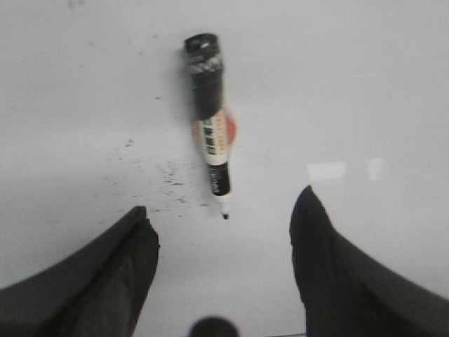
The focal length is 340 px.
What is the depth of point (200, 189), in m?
0.275
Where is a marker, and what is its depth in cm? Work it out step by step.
Position in the image: (214, 129)
Endpoints: (194, 128), (234, 124)
Span in pixels = √((234 − 194)² + (128 − 124)²) = 40 px
Real span ≈ 2.7 cm
Distance from the camera = focal length × real span ÷ span in pixels = 340 × 2.7 ÷ 40 = 23.0 cm
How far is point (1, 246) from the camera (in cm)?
30.0
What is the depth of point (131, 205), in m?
0.280
